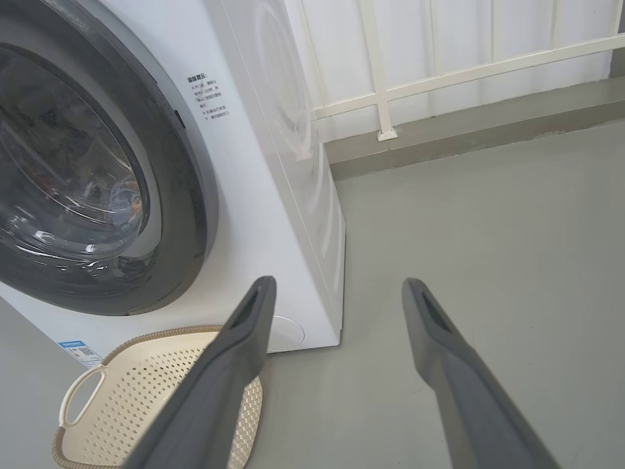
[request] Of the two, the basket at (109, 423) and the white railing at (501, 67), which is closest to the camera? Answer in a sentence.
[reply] That's the basket.
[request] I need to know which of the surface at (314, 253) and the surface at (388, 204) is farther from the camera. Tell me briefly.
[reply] the surface at (388, 204)
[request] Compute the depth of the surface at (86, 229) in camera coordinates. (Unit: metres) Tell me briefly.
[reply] Roughly 0.509 metres.
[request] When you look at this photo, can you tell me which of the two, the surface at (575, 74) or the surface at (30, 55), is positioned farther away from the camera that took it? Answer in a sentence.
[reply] That's the surface at (575, 74).
